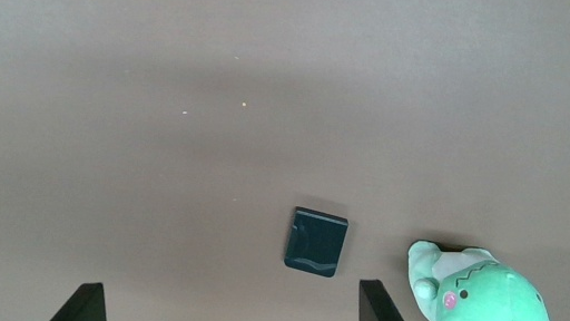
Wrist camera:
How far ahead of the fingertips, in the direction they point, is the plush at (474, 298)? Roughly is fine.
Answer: 0.23 metres.
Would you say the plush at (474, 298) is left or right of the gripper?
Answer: Right.
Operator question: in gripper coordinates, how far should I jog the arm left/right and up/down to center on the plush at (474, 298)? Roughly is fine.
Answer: 0.22 metres right / 0.13 metres down.
